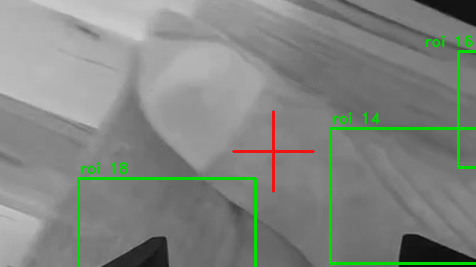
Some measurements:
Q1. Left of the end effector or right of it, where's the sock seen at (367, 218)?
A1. Right

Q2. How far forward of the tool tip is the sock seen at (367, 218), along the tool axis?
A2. Around 0.061 m

